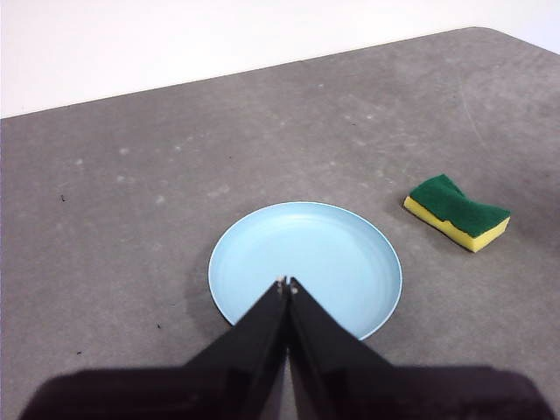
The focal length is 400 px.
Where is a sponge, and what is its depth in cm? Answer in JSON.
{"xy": [473, 223], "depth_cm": 45.7}
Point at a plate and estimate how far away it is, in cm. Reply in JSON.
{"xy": [319, 244], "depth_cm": 46.1}
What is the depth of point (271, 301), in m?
0.11
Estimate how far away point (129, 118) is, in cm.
69.1
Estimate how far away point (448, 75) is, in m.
0.81
